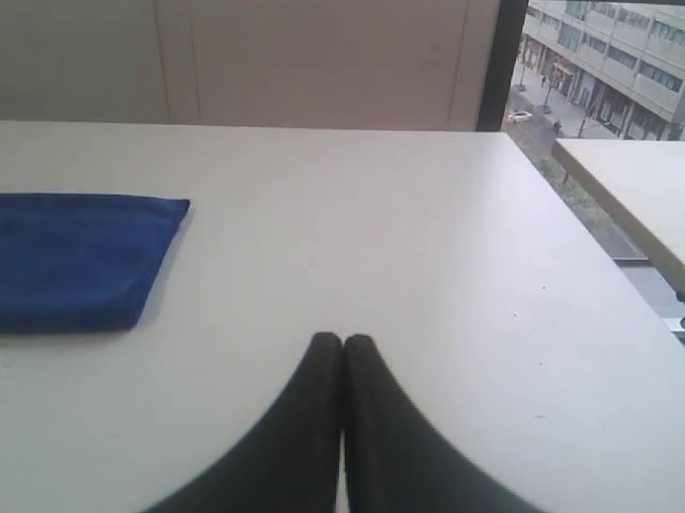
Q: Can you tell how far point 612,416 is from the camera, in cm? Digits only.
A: 32.3
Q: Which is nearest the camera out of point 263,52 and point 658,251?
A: point 658,251
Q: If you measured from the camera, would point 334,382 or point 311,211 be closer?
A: point 334,382
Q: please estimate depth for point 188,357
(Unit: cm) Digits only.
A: 35.5
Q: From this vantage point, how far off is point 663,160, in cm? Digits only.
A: 69.1
